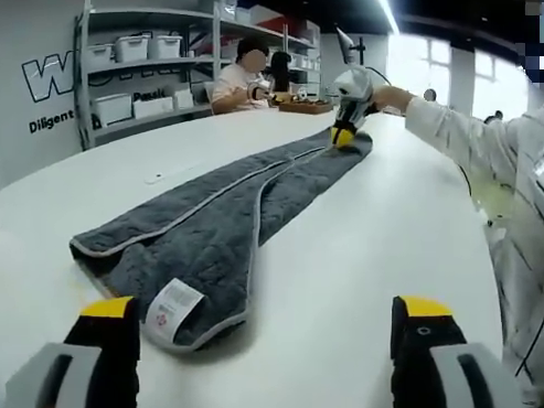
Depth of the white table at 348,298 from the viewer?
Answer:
19.4 cm or so.
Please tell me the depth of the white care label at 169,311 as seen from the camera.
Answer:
16.0 cm from the camera.
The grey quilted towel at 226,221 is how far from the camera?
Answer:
Approximately 29.1 cm.
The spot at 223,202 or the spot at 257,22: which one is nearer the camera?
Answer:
That would be the spot at 223,202.
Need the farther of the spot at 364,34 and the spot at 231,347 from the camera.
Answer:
The spot at 364,34 is further.
